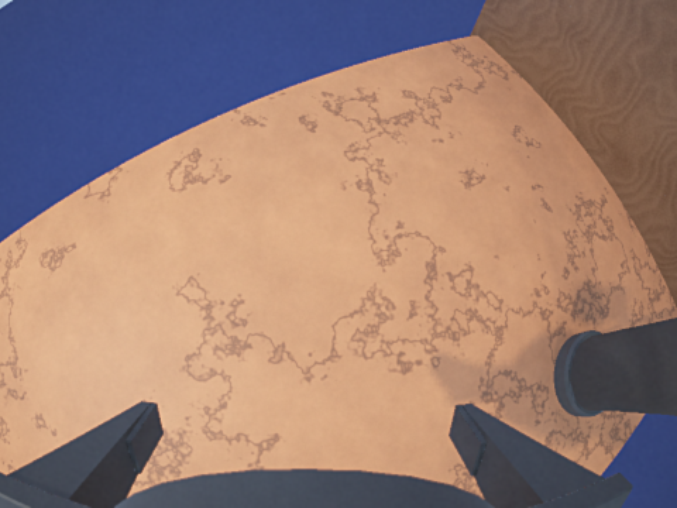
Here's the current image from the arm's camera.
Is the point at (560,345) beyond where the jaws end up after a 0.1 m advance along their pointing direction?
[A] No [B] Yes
B
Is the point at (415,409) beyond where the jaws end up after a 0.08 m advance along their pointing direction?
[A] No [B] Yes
B
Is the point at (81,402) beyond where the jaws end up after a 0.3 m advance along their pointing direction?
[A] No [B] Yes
A
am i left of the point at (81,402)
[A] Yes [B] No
B
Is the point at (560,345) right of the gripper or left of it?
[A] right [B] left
A
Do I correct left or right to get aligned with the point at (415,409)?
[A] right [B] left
A
